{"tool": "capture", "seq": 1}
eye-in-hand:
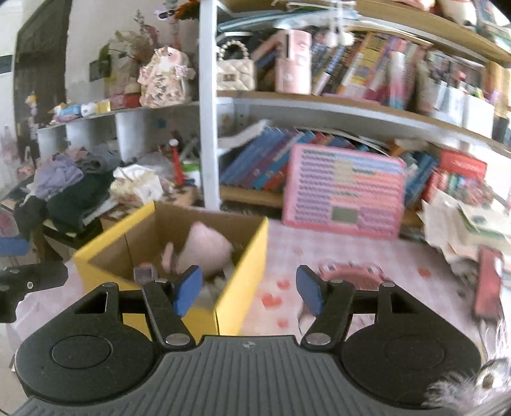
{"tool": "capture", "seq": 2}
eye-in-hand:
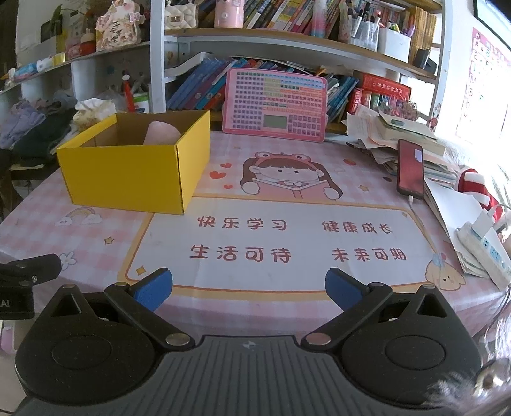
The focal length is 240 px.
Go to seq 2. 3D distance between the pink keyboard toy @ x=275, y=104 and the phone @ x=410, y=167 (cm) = 43
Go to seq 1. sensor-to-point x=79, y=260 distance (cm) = 27
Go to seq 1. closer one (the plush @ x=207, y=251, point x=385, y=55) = plush @ x=207, y=251
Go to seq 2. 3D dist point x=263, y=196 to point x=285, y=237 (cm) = 11
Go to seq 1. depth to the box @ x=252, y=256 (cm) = 33
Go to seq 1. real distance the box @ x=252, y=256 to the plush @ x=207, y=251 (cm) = 8
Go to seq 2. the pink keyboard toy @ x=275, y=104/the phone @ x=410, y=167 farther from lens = pink keyboard toy
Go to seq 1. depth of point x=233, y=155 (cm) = 72
